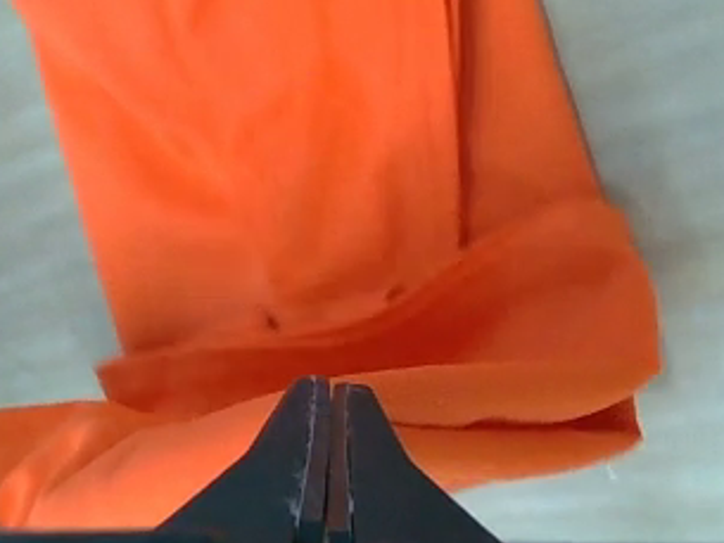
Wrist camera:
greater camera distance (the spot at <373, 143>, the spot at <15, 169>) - the spot at <15, 169>
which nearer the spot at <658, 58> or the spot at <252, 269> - the spot at <658, 58>
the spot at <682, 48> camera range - 27.8 centimeters
